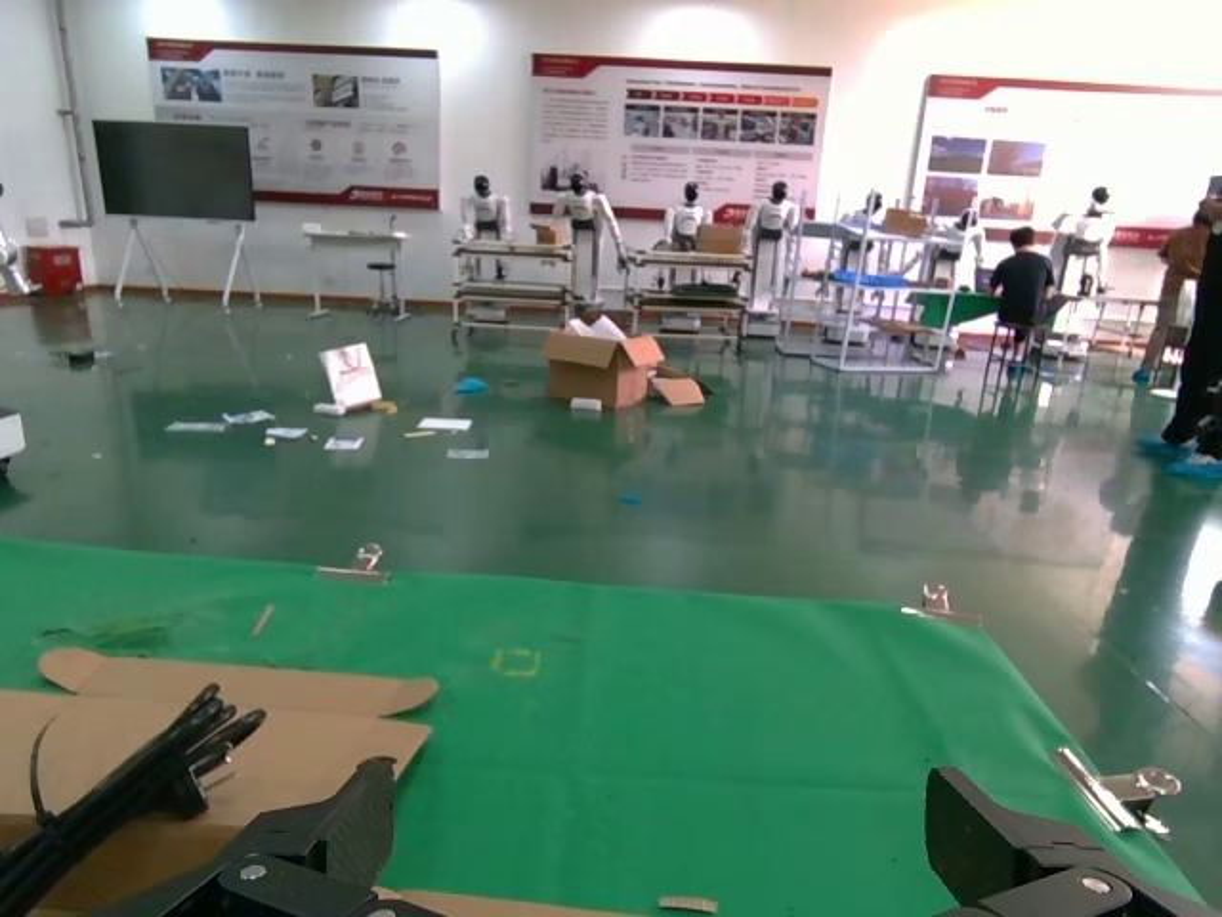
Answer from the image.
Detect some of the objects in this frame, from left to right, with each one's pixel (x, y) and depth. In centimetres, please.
1. red box: [56, 270], 712.0 cm
2. flattened brown cardboard: [83, 671], 57.8 cm
3. black flat-screen display: [147, 169], 716.5 cm
4. open cardboard box: [317, 726], 52.8 cm
5. white metal rack: [476, 302], 662.7 cm
6. white humanoid robot: [485, 214], 669.7 cm
7. flattened brown cardboard: [615, 373], 420.1 cm
8. flattened brown cardboard: [676, 388], 452.9 cm
9. white humanoid robot: [772, 224], 643.2 cm
10. white humanoid robot: [1079, 251], 619.7 cm

